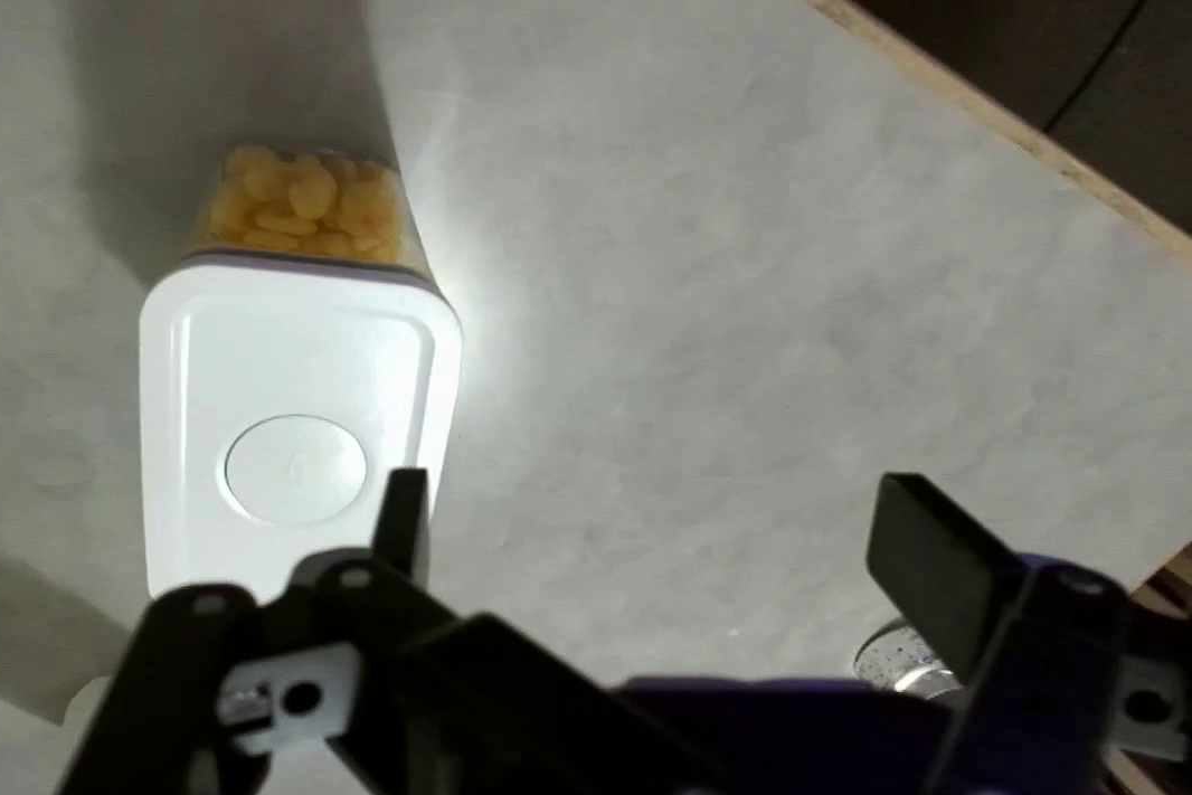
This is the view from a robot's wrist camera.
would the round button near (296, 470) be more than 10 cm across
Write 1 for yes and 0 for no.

0

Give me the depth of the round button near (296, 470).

About 11.6 in.

